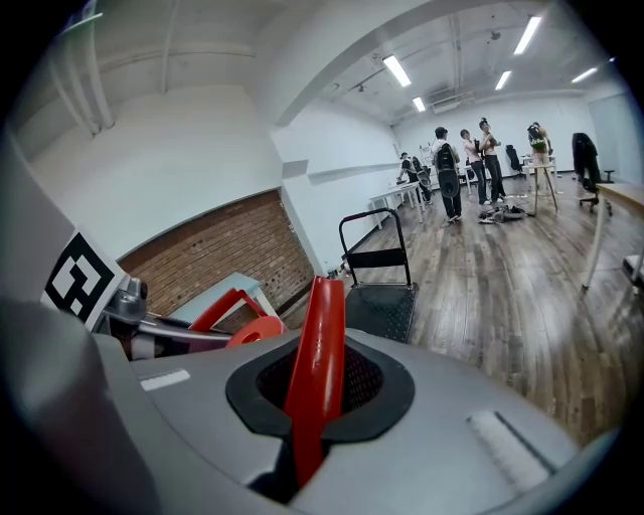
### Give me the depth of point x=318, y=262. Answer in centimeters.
195.4 cm.

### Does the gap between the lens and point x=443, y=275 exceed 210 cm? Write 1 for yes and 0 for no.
0

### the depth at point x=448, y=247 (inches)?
61.1 in.

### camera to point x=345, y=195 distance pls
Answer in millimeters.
2659 mm.

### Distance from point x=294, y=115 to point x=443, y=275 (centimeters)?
231.0 cm.

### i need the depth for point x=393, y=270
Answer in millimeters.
1677 mm.

